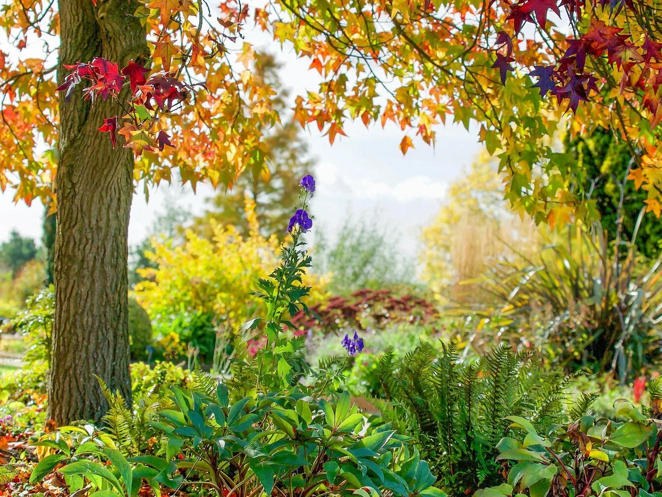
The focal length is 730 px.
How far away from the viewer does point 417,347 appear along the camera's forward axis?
103 inches

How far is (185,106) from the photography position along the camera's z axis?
2.85 meters

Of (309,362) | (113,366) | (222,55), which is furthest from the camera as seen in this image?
(309,362)

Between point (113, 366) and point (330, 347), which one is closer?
point (113, 366)

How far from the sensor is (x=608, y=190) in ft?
30.6

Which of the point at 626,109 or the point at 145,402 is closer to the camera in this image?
the point at 145,402

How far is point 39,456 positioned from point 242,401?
1508mm

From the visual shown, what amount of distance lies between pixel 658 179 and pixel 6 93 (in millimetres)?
3438

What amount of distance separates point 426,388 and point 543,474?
101 centimetres

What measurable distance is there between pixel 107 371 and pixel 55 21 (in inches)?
89.3

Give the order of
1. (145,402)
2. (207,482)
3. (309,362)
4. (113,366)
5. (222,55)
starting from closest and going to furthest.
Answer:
(207,482)
(145,402)
(222,55)
(113,366)
(309,362)

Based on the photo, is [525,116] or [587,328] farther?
[587,328]

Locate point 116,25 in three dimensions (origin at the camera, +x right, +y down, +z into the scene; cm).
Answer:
(-90, -94, 310)

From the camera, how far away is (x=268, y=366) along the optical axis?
6.80 feet

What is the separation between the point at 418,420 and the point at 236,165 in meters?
1.70

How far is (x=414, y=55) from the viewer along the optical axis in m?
3.63

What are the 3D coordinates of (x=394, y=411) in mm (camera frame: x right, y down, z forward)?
(196, 498, 2248)

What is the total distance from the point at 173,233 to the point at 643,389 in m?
16.2

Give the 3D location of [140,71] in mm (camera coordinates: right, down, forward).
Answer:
(-547, -507, 2115)

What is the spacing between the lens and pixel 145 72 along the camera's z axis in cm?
221

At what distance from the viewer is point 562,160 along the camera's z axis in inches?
103

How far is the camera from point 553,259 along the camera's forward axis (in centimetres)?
721

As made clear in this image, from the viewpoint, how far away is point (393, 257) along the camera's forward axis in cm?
1582
